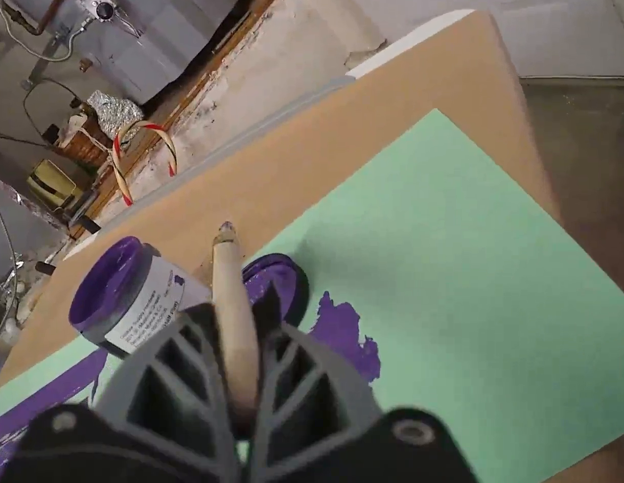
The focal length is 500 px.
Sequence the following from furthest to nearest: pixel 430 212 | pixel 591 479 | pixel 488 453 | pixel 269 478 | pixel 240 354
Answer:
pixel 430 212, pixel 488 453, pixel 591 479, pixel 240 354, pixel 269 478

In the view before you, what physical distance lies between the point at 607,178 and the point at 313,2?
109.0cm

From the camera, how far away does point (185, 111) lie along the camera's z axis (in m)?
1.554

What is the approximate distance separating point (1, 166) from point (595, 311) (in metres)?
2.009

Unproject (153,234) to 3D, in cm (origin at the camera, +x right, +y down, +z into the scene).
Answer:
(-16.4, -0.6, 50.9)

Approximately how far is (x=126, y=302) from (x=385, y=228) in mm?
156

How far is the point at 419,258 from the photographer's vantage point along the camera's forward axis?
0.256 metres

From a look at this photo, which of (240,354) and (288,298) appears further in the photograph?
(288,298)

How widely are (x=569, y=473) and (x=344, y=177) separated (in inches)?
8.81

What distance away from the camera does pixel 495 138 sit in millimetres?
270

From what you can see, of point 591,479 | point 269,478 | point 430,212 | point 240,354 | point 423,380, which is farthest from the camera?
point 430,212

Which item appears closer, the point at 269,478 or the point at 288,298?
the point at 269,478

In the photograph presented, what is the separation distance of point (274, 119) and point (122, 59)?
135.0 centimetres

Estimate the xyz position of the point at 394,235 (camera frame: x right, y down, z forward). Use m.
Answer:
(0.046, -0.003, 0.278)

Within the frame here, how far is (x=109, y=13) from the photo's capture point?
141.1 cm

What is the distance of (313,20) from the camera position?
1.689 metres

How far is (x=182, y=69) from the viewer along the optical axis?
156.4cm

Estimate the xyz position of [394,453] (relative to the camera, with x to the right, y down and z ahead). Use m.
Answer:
(0.012, 0.031, 0.075)

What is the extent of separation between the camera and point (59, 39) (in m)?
1.561

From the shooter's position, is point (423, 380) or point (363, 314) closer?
point (423, 380)

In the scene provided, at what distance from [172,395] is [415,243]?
0.635 feet

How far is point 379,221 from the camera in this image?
291mm

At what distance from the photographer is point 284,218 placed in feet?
1.179
